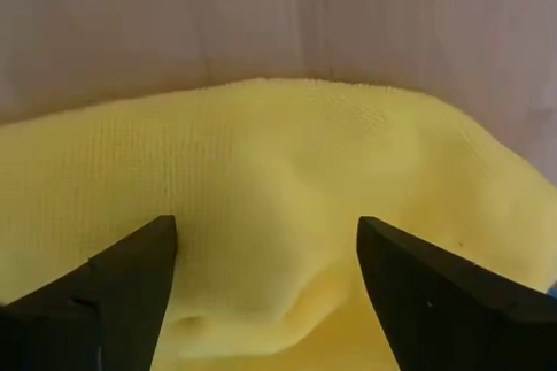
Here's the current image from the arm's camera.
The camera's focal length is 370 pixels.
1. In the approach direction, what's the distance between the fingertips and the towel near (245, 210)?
0.8 centimeters.
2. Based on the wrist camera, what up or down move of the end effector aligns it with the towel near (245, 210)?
Up 0.2 centimeters.
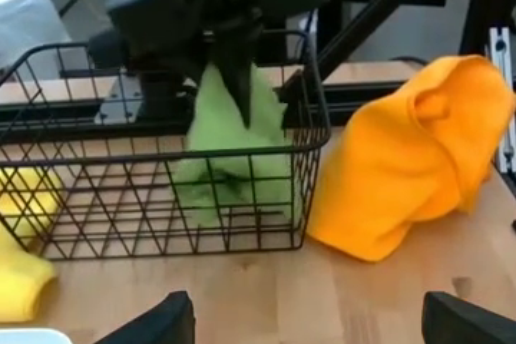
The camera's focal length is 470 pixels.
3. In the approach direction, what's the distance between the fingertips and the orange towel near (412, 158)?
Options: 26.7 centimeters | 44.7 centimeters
26.7 centimeters
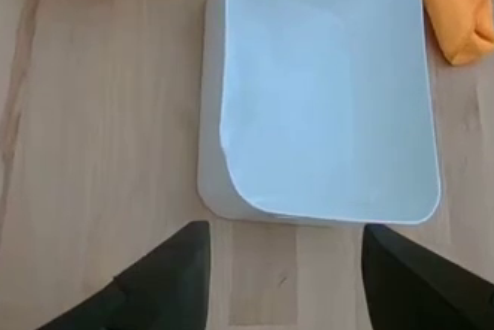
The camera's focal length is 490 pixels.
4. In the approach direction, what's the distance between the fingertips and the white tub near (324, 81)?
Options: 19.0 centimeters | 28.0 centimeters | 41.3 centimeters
28.0 centimeters
